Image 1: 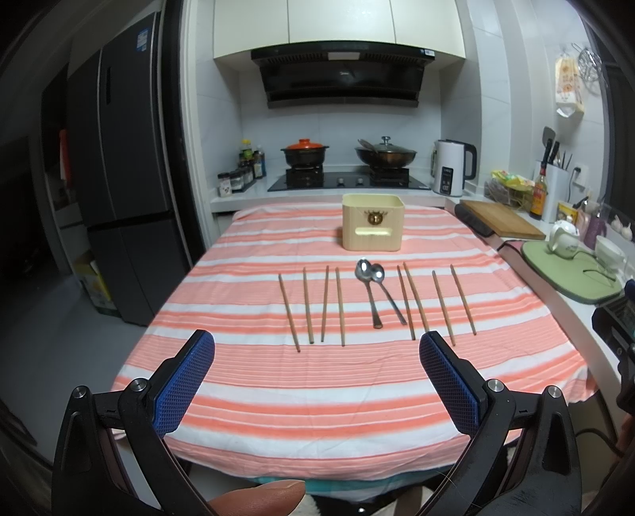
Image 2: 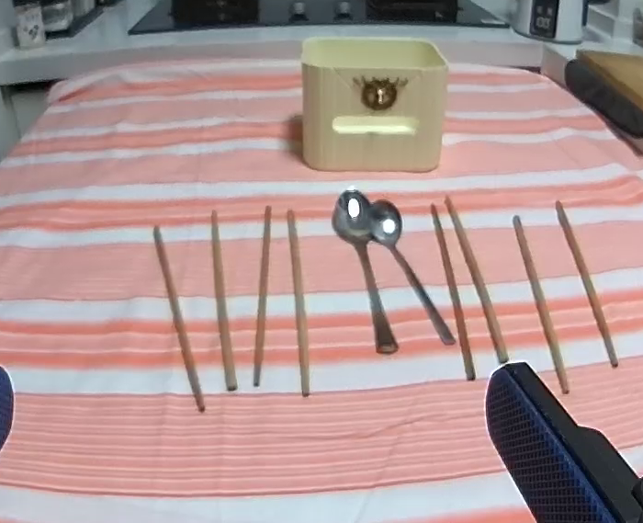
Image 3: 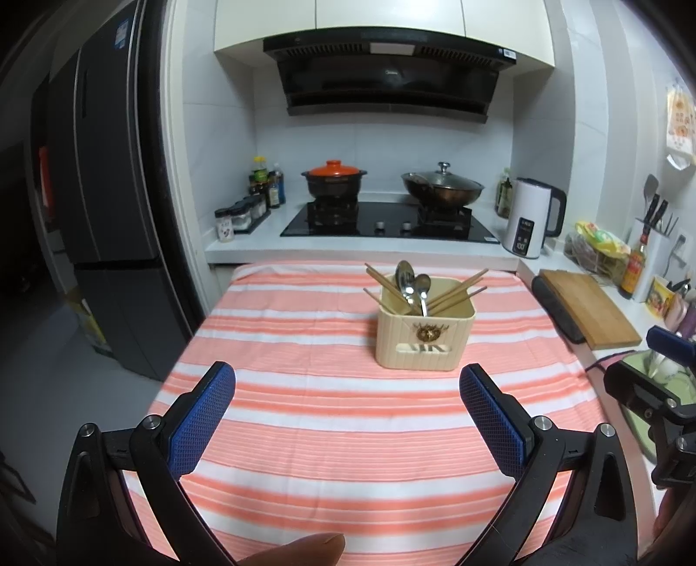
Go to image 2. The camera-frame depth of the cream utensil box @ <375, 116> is 24 in.
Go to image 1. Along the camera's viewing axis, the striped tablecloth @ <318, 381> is 12 in out.
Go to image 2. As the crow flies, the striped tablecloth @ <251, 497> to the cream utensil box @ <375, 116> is 17 in.
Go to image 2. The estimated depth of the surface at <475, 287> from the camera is 19 in.
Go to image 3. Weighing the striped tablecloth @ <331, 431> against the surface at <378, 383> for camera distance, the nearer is the striped tablecloth @ <331, 431>.
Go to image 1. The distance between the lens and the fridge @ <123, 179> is 35 in.
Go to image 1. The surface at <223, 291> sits 20 in from the camera.
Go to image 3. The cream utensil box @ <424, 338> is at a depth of 16 in.
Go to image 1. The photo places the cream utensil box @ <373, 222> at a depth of 24 in.
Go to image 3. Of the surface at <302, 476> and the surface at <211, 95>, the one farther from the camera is the surface at <211, 95>.
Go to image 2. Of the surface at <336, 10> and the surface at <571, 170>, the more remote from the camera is the surface at <336, 10>.
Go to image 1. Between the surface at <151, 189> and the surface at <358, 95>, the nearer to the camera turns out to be the surface at <151, 189>.
